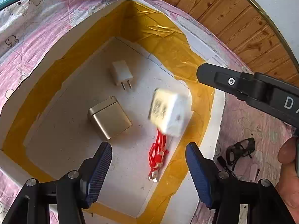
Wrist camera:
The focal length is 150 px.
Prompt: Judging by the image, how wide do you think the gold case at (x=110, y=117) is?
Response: My estimate is 1.9in.

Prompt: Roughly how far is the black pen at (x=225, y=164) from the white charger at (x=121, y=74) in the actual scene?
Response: I'd say 12.4in.

